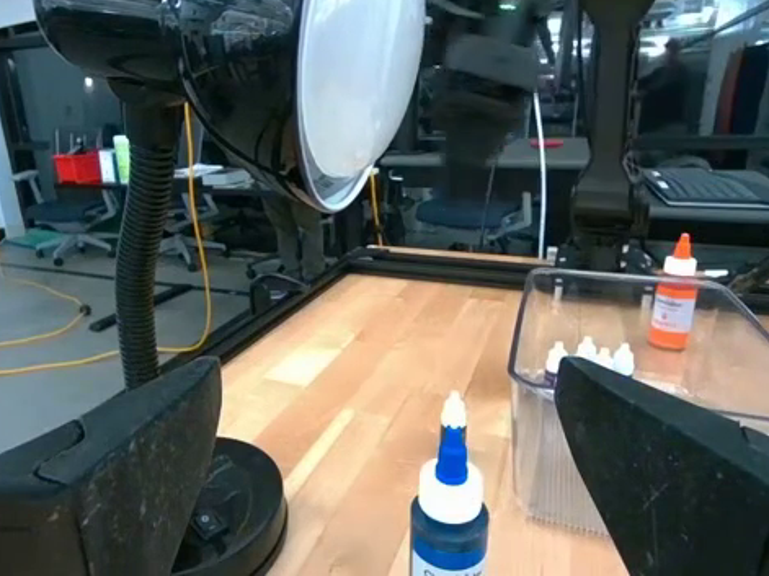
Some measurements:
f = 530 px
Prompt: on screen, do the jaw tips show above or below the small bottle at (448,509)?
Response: above

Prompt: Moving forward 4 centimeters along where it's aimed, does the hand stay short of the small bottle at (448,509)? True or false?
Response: true

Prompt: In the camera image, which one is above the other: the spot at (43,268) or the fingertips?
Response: the spot at (43,268)

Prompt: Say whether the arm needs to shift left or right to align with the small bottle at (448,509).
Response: right

